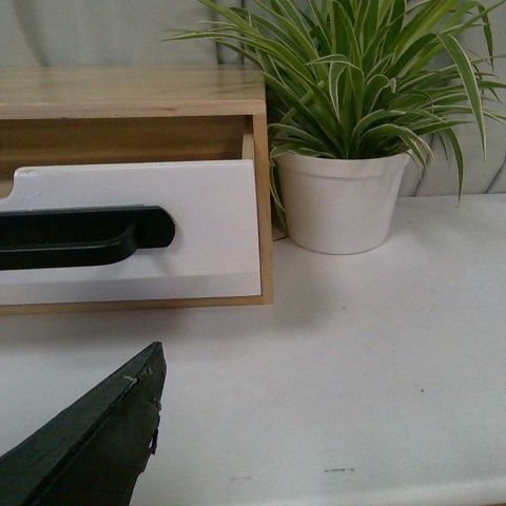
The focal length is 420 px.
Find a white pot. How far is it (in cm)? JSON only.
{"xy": [342, 201], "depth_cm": 48.8}
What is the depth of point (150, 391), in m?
0.090
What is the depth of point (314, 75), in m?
0.450
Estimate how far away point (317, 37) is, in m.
0.476
